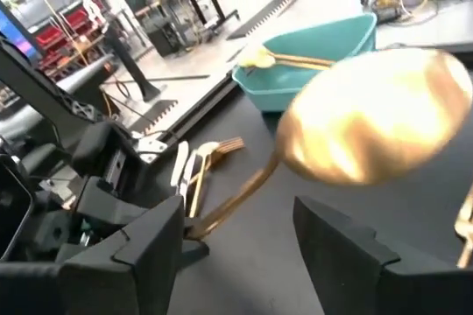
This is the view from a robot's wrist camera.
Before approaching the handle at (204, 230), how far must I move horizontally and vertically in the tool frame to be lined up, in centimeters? To line the gripper up with the handle at (204, 230) in its own frame, it should move 1.7 centimeters left and 4.2 centimeters down.
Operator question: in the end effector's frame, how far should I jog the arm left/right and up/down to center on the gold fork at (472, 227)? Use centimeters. The gripper should go 19.4 centimeters right and 7.5 centimeters down.
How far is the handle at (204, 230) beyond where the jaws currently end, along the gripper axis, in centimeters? Still 4.5 centimeters.
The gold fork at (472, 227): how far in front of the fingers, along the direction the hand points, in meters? Estimated 0.095 meters.
